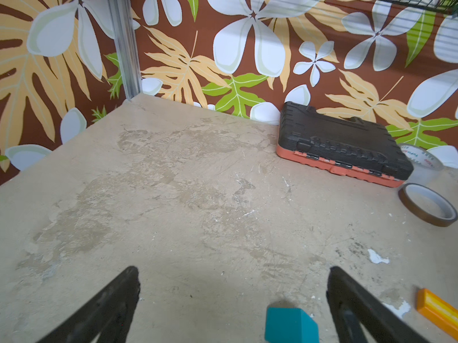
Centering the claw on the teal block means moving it 0.058 m right and 0.130 m down.
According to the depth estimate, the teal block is 0.193 m from the camera.
